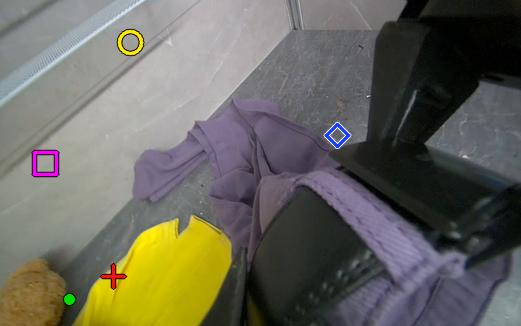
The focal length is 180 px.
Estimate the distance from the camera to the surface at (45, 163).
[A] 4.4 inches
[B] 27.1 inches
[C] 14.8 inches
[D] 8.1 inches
[C]
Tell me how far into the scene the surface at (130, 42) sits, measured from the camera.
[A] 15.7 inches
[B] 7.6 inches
[A]
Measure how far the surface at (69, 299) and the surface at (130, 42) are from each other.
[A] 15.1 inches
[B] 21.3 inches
[B]
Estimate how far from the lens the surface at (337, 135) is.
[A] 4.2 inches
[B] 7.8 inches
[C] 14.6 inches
[C]
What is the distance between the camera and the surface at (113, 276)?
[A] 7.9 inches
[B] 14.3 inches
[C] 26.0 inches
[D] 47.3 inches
[B]
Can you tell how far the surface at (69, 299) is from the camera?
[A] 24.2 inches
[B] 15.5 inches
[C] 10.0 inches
[B]
